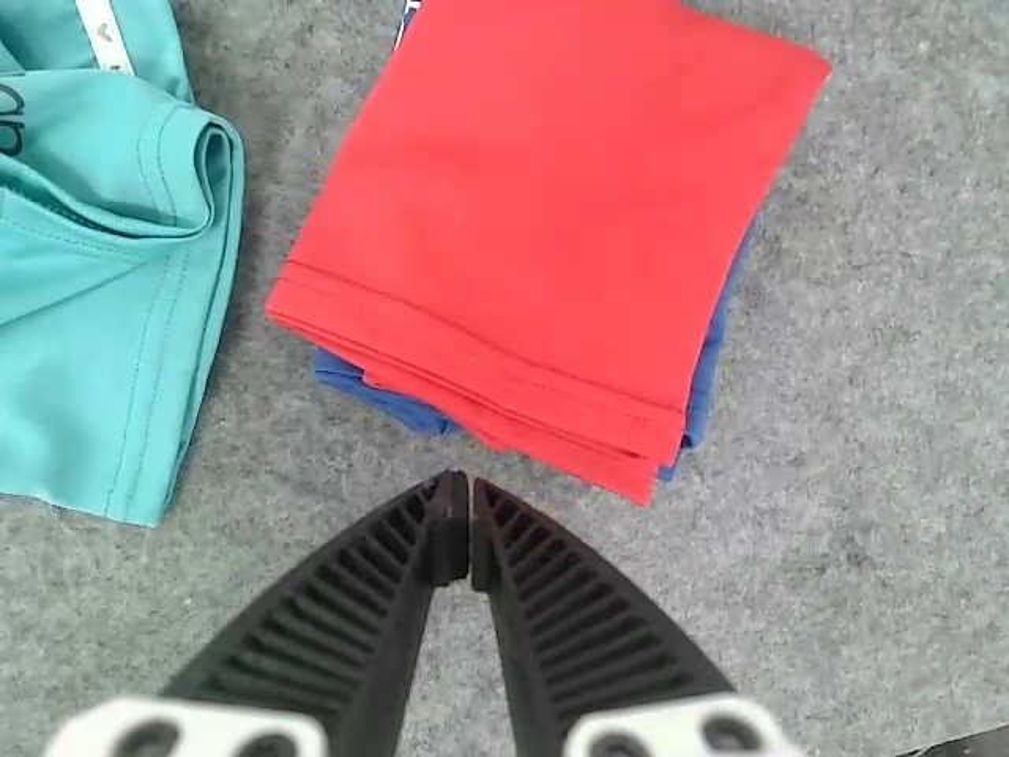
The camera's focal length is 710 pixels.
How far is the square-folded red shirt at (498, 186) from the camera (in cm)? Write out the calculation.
True span: about 13.0 cm
Edge pixels: (351, 128), (724, 277)
Span in the image = sqrt((724 - 351)^2 + (277 - 128)^2) = 402 px
Distance from the camera = focal length * true span / span in the image = 710 * 13.0 / 402 = 23.0 cm
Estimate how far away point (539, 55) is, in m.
0.23
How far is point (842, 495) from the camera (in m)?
0.31
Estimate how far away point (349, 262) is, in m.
0.23
